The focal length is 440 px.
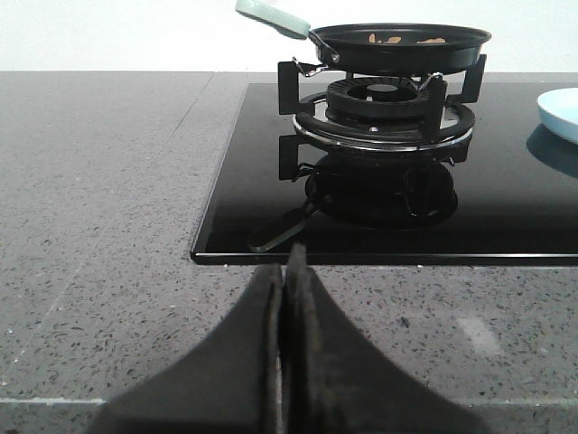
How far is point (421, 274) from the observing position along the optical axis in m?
0.236

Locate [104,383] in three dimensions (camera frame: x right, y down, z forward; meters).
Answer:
(-0.073, 0.073, 0.175)

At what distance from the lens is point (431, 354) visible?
18.8cm

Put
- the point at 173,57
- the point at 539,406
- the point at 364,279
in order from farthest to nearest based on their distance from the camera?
1. the point at 173,57
2. the point at 364,279
3. the point at 539,406

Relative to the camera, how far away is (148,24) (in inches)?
26.33

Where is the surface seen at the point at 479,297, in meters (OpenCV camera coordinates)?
(0.094, 0.049, 0.221)

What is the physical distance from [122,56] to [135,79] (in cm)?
6.6

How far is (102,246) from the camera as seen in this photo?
26.2cm

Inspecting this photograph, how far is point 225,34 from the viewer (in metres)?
0.678

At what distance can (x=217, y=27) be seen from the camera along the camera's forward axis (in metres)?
0.672

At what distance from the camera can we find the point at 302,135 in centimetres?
42.0

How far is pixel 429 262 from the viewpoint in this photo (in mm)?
245

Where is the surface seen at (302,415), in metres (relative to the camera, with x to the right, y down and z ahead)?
(0.002, 0.036, 0.074)

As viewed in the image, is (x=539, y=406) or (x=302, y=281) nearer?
(x=302, y=281)

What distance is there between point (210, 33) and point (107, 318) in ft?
1.837

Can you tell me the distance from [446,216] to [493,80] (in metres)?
0.458

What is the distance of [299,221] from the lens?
27.9 cm

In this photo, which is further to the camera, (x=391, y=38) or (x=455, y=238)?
(x=391, y=38)

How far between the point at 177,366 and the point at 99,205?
10.40 inches

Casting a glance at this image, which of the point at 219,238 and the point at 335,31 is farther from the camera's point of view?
the point at 335,31

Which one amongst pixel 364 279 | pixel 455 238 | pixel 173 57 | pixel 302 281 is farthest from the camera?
pixel 173 57

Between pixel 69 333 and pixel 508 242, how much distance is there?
23.4 centimetres

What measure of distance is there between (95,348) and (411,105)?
0.317m
